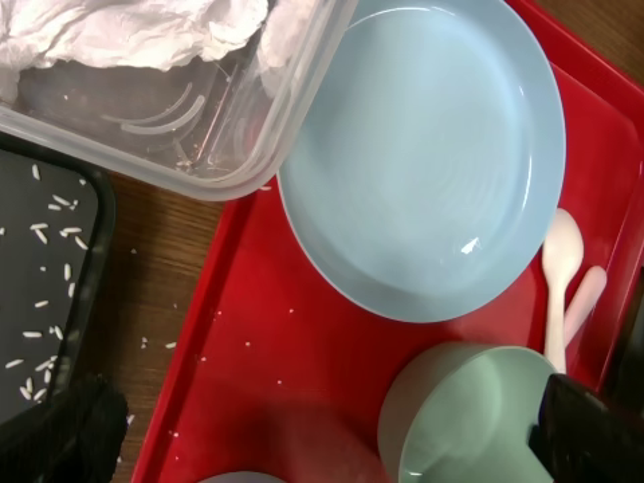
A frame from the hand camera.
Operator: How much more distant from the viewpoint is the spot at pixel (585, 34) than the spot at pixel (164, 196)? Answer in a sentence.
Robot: From the camera, the spot at pixel (585, 34) is more distant than the spot at pixel (164, 196) by 8.5 cm.
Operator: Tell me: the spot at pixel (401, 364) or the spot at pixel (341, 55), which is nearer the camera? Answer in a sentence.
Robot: The spot at pixel (401, 364) and the spot at pixel (341, 55) differ in depth, and the closer of them is the spot at pixel (341, 55).
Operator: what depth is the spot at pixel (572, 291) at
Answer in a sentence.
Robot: From the viewpoint of this photo, the spot at pixel (572, 291) is 30.9 cm away.
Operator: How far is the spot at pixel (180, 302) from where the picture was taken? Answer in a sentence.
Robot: The estimated depth of the spot at pixel (180, 302) from the camera is 21.6 cm.
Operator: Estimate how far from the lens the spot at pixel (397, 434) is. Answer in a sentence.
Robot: In this image, the depth of the spot at pixel (397, 434) is roughly 23.8 cm.
